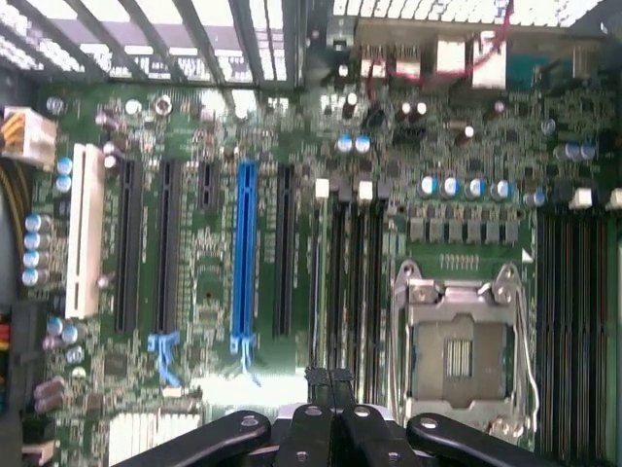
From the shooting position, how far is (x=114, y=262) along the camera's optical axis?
0.664ft

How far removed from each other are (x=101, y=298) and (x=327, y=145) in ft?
0.478

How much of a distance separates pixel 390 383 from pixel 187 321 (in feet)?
0.372

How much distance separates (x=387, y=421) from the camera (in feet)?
0.348

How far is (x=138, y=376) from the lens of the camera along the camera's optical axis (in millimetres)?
201

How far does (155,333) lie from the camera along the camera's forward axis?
194mm

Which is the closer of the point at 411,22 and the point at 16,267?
the point at 411,22

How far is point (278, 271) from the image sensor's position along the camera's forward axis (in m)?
0.204

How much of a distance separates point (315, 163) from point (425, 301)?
9.4 cm

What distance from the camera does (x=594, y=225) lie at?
0.686 feet

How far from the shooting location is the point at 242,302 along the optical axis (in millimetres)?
197

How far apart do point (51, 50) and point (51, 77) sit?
0.104 feet

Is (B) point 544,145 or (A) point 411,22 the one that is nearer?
(A) point 411,22

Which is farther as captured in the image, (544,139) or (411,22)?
(544,139)

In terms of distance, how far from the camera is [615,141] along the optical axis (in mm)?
213

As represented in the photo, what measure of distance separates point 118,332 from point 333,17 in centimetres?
18.6

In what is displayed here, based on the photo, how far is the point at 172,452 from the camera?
8.4 cm

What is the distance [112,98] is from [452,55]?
178mm

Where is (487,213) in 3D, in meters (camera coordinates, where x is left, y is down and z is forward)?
(-0.098, -0.013, 0.210)

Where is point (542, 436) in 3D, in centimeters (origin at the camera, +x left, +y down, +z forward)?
(-12.6, 10.8, 20.6)

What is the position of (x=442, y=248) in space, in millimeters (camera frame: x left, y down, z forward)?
(-72, 6, 209)
